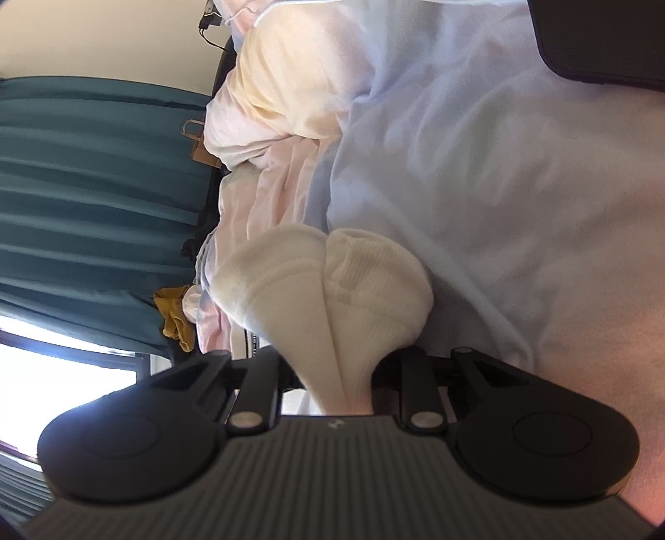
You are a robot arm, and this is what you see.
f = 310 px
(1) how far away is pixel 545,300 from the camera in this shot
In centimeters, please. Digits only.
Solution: 8.3
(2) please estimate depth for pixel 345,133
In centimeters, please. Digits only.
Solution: 20.2
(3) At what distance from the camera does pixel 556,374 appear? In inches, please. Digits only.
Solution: 3.0
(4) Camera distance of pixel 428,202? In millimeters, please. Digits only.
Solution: 133
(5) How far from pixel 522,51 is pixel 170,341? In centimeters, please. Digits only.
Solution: 136.3
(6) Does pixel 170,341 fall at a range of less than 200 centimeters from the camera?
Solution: yes
